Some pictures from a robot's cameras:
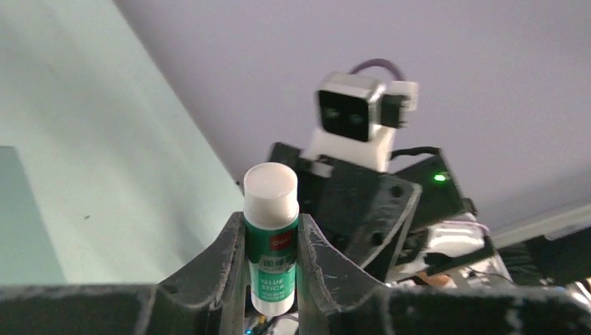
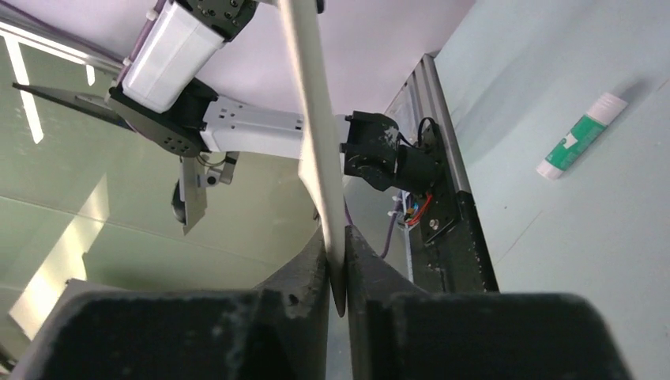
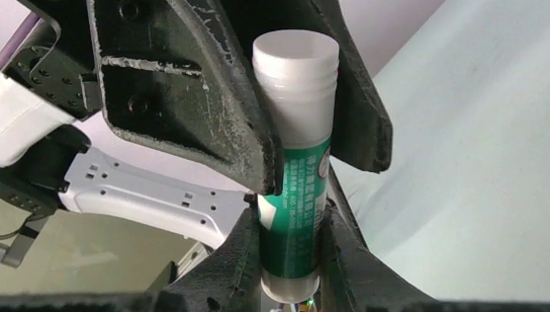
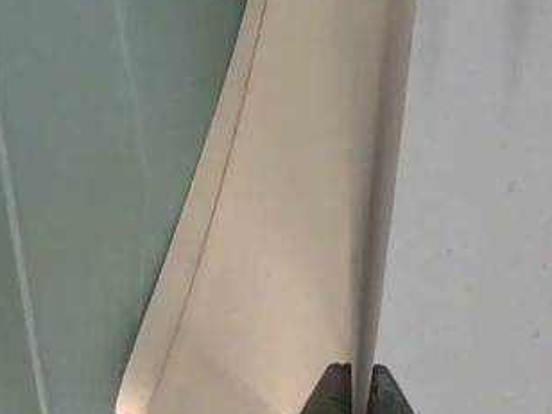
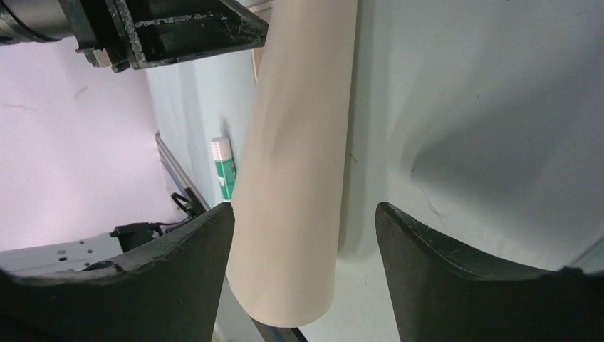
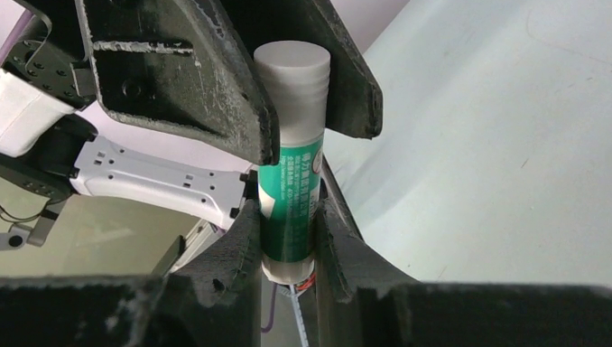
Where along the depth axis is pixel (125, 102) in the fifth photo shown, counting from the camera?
approx. 63.2 cm
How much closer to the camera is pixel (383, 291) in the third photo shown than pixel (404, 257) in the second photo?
43.3 cm
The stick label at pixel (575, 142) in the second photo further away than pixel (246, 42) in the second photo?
no
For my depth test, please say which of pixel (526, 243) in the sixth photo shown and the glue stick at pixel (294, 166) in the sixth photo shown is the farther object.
pixel (526, 243) in the sixth photo shown
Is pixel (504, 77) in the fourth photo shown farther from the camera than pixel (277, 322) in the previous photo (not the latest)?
yes
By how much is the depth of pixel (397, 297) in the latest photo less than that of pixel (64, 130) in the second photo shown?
107.9 cm
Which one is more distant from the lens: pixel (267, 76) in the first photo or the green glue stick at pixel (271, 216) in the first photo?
pixel (267, 76) in the first photo
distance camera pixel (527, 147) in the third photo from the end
approx. 30.5 cm
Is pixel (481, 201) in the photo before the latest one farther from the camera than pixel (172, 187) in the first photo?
no
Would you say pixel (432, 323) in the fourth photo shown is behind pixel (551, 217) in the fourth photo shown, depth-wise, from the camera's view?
yes
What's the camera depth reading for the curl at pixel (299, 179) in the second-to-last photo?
approx. 15.9 cm
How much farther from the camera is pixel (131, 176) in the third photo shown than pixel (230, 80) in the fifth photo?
19.3 cm
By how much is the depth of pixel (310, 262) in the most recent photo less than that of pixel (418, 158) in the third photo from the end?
20.6 cm
